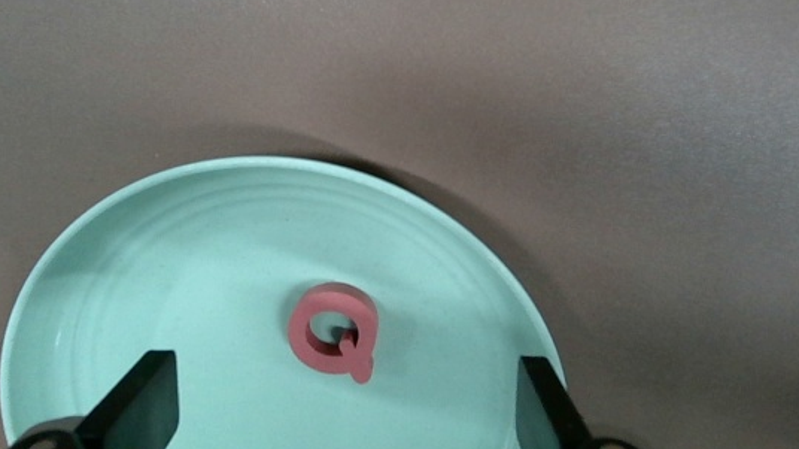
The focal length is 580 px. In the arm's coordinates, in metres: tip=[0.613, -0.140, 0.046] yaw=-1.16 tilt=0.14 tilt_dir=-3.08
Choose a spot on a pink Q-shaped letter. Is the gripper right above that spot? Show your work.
Pink Q-shaped letter: at (352, 357)
Where the gripper would land: (361, 315)
Gap right in the picture ≈ -0.004 m
Gap up in the picture ≈ -0.016 m
Picture right, in the arm's axes = (cos(yaw), sin(yaw)) = (cos(-1.16), sin(-1.16)) = (0.399, -0.917)
Picture up, in the arm's axes = (-sin(yaw), cos(yaw)) = (0.917, 0.399)
Move = gap right × picture right + gap up × picture up = -0.004 × (0.399, -0.917) + (-0.016) × (0.917, 0.399) = (-0.016, -0.003) m
Goal = tip + move = (0.613, -0.140) + (-0.016, -0.003) = (0.597, -0.143) m
Distance to move = √((-0.016)² + (-0.003)²) = 0.016 m
Lined up (within 0.02 m)? 0.016 < 0.02, so yes
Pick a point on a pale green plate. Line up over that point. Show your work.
Pale green plate: at (196, 260)
Where the gripper would land: (361, 315)
Gap right in the picture ≈ -0.061 m
Gap up in the picture ≈ 0.019 m
Picture right, in the arm's axes = (cos(yaw), sin(yaw)) = (cos(-1.16), sin(-1.16)) = (0.399, -0.917)
Picture up, in the arm's axes = (-sin(yaw), cos(yaw)) = (0.917, 0.399)
Move = gap right × picture right + gap up × picture up = -0.061 × (0.399, -0.917) + 0.019 × (0.917, 0.399) = (-0.007, 0.064) m
Goal = tip + move = (0.613, -0.140) + (-0.007, 0.064) = (0.606, -0.076) m
Distance to move = √((-0.007)² + 0.064²) = 0.064 m
Lined up before moving (within 0.02 m)? 0.064 ≥ 0.02, so no
